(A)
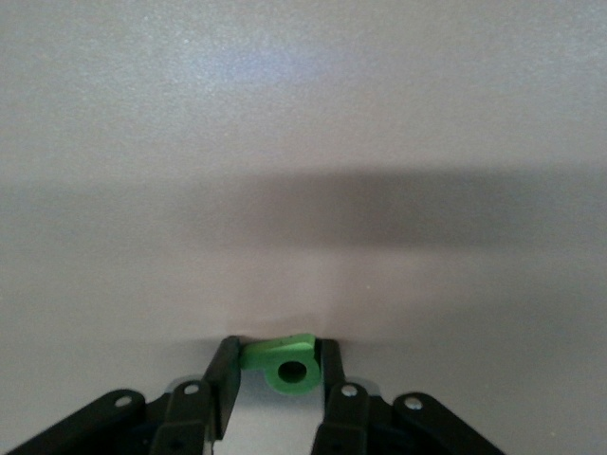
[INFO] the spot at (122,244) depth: 5.9 in.
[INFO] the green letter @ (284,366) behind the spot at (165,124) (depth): 0.8 in.
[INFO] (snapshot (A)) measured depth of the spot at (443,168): 5.3 in.
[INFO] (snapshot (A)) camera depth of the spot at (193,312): 6.1 in.
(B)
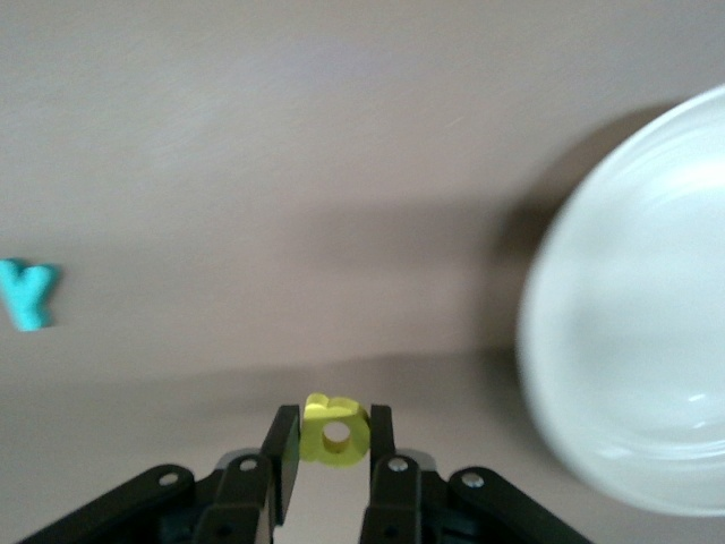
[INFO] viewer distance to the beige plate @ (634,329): 8.0 in.
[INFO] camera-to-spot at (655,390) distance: 8.3 in.
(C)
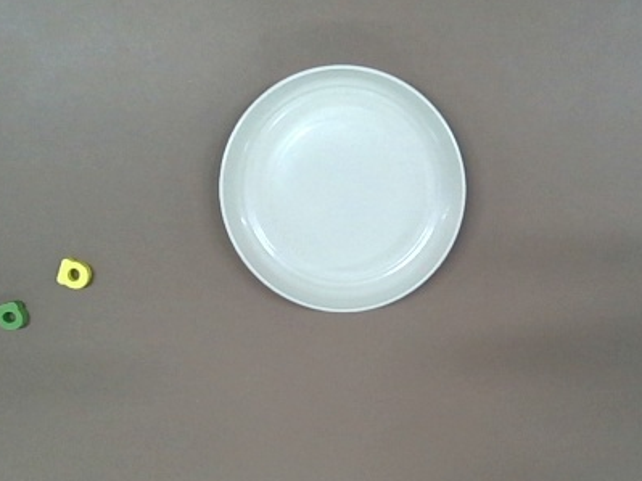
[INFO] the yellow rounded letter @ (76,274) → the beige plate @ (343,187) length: 9.7 in.
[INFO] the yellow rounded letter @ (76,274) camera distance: 22.0 in.
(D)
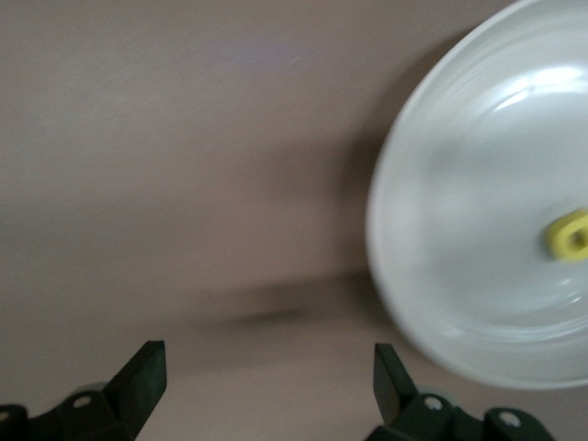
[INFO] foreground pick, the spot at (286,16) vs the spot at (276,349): The spot at (286,16).
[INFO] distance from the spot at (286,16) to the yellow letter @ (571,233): 7.3 in.
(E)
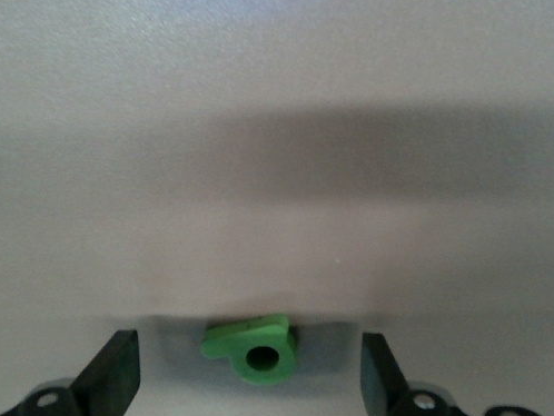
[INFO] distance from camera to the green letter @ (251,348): 6.1 in.
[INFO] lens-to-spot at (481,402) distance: 6.4 in.
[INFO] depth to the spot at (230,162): 5.6 in.
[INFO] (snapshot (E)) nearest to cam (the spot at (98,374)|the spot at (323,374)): The spot at (98,374).
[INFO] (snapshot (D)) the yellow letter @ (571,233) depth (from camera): 7.3 in.
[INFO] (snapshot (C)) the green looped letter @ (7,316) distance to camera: 22.4 in.
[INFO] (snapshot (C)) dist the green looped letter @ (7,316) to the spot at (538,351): 18.7 in.
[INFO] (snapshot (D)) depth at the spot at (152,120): 7.2 in.
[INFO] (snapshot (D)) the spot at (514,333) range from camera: 7.9 in.
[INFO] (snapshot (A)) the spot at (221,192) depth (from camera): 5.6 in.
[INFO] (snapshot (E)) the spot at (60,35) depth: 5.2 in.
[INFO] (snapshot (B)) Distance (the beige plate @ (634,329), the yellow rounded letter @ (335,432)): 5.8 in.
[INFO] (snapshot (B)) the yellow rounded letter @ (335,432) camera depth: 6.5 in.
